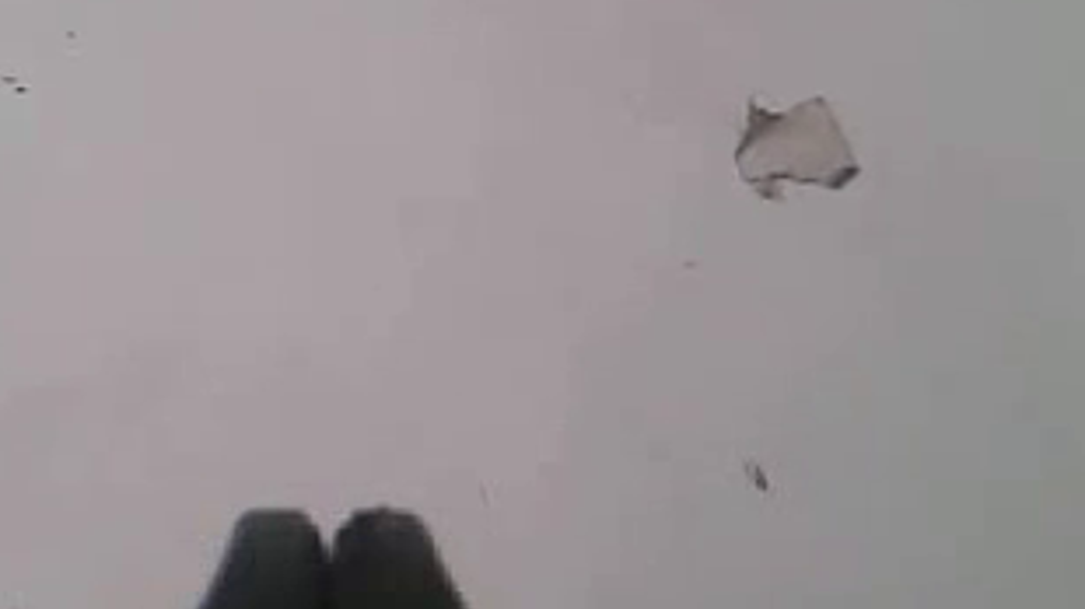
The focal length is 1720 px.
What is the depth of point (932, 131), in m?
0.305
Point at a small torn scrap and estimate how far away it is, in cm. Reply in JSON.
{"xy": [789, 148], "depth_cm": 30.2}
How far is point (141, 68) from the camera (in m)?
0.318
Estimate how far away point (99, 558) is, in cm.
25.1
